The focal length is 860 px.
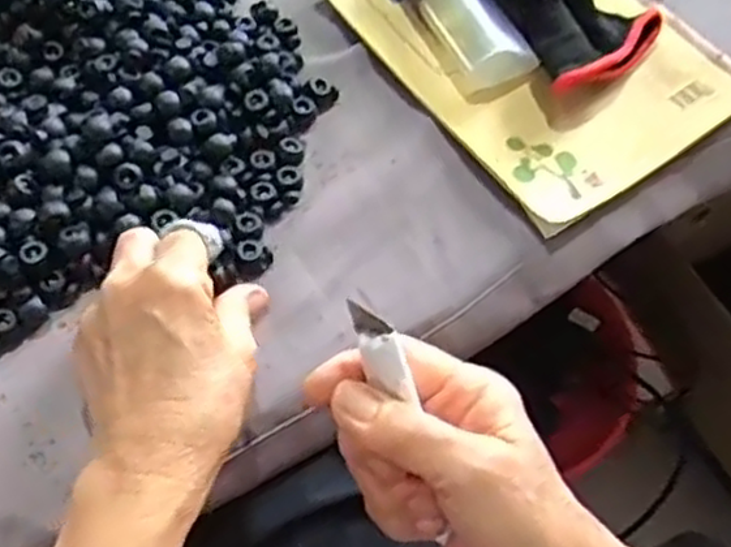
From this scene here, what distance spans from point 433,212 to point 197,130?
128 millimetres

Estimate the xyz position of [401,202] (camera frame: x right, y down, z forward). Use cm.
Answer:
(1.8, -3.7, 44.6)

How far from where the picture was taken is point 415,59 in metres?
0.483

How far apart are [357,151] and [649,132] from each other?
0.494 feet

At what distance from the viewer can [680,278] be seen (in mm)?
817

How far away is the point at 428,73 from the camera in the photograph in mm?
477

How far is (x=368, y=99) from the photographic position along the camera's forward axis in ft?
1.568

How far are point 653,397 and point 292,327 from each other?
48.7cm

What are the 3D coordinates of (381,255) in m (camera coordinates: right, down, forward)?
(0.007, -0.009, 0.428)

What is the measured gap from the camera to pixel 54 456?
1.186ft

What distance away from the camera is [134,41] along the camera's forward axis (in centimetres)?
45.4

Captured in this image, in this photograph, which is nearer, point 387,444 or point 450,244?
point 387,444

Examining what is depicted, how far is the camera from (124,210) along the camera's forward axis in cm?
40.2

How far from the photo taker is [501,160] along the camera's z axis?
0.449 meters

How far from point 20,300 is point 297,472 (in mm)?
152

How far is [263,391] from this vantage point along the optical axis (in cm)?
38.7

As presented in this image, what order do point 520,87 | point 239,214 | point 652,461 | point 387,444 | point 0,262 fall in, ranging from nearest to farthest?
point 387,444, point 0,262, point 239,214, point 520,87, point 652,461

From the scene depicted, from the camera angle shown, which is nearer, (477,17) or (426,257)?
(426,257)

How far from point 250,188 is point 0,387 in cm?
15.3

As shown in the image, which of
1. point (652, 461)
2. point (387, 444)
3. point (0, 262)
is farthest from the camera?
point (652, 461)

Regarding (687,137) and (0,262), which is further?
(687,137)

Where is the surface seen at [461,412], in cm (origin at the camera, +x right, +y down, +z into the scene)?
(3.4, 5.0, 31.5)

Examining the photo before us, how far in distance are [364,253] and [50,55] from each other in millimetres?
212
